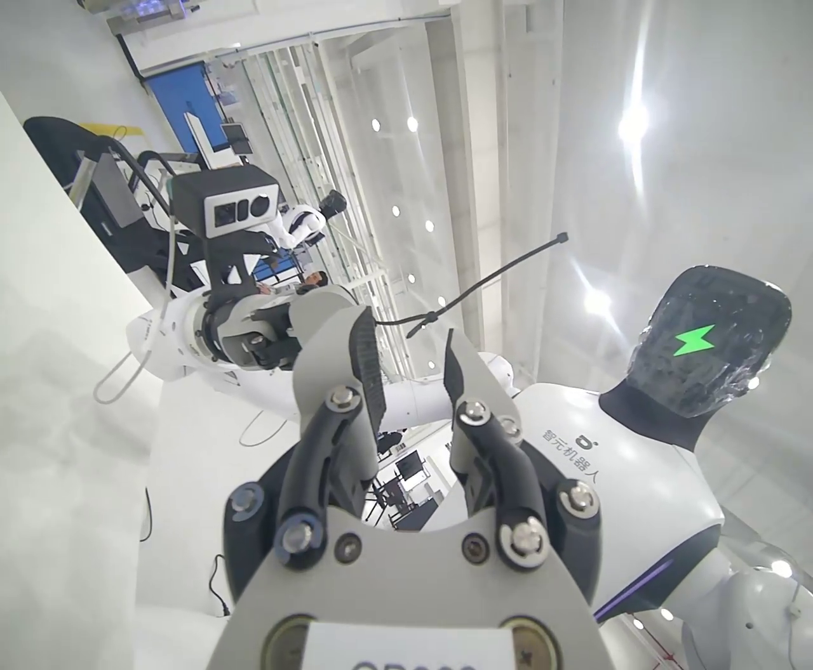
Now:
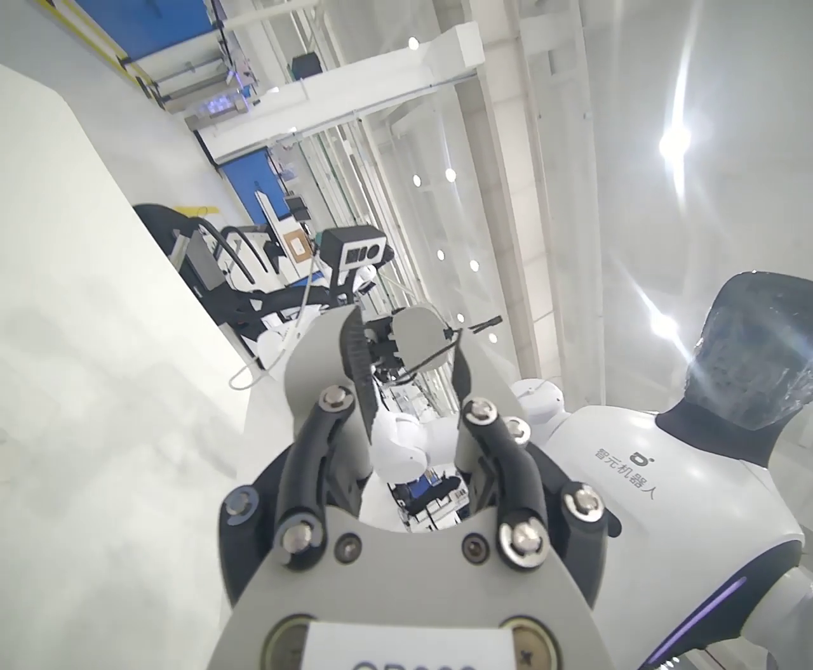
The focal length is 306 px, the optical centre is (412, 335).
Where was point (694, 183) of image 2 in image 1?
[646, 167]
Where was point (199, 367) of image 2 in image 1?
[102, 328]
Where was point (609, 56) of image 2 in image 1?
[586, 22]
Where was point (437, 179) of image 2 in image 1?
[398, 127]
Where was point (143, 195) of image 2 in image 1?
[44, 107]
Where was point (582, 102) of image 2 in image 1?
[554, 67]
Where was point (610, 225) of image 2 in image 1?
[563, 200]
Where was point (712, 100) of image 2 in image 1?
[677, 87]
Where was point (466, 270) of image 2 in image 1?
[421, 230]
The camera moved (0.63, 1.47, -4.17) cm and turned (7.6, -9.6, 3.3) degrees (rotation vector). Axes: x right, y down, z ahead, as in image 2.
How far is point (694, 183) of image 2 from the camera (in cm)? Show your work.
Match in image 1: (646, 167)
Lens distortion: too large to triangulate
Depth by eye ≈ 267.6 cm
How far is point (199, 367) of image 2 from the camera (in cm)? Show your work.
Match in image 1: (102, 328)
Lens distortion: too large to triangulate
Depth by eye ≈ 47.6 cm
